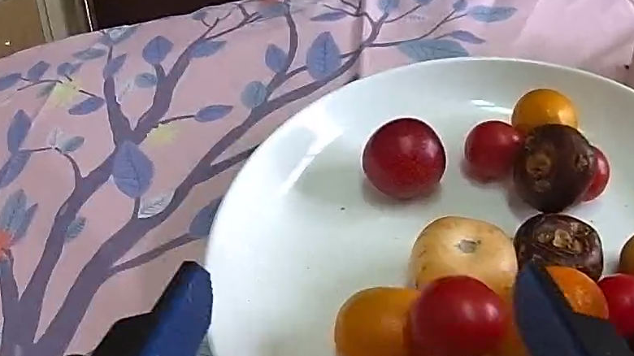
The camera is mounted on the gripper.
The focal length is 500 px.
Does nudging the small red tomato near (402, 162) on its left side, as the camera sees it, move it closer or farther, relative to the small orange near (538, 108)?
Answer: closer
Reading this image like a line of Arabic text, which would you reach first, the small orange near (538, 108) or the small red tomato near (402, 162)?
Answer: the small orange
